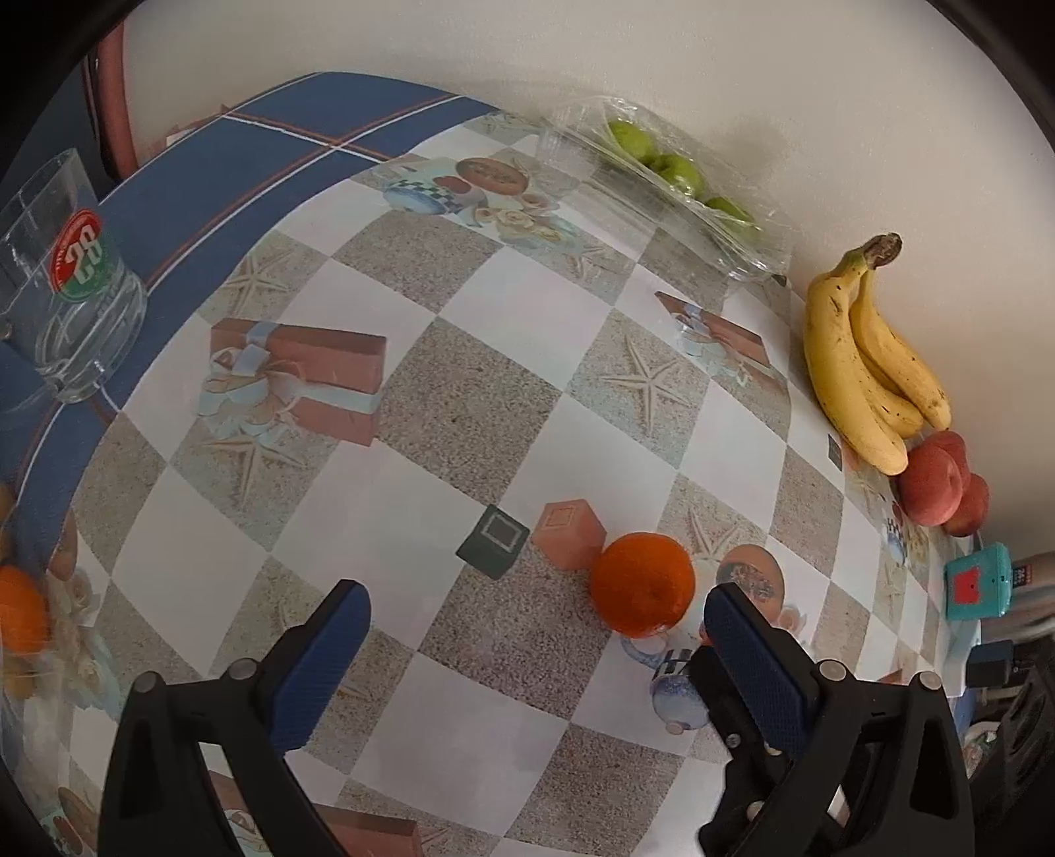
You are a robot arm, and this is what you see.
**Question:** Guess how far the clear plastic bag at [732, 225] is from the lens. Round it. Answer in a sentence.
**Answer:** The clear plastic bag at [732, 225] sits about 0.19 m away.

